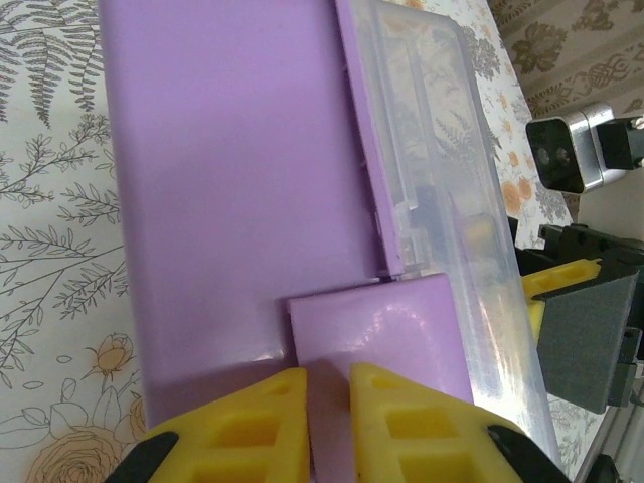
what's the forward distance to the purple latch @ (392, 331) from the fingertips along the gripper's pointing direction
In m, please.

~0.012 m.

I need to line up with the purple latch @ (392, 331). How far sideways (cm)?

Right by 1.6 cm.

